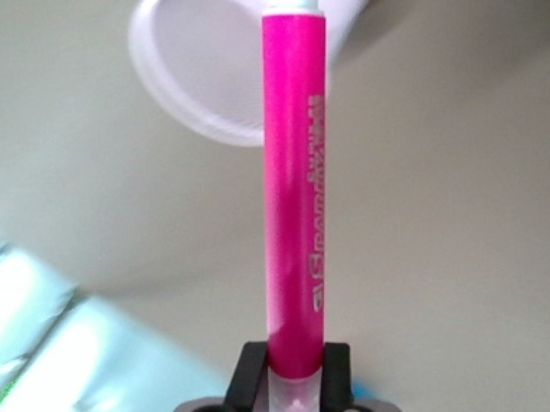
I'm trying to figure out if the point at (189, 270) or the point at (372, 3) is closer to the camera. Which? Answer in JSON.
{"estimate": "point at (372, 3)"}

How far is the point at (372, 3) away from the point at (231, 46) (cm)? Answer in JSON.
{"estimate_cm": 8.2}

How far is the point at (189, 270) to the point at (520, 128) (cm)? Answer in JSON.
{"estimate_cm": 40.5}

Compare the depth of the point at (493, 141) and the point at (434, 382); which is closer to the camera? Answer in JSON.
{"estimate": "point at (493, 141)"}

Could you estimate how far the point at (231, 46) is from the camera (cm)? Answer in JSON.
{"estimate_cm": 29.9}

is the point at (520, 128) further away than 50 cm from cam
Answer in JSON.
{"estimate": false}

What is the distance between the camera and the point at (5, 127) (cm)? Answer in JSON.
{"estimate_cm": 53.6}

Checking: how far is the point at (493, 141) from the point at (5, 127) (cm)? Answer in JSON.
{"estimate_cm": 43.5}

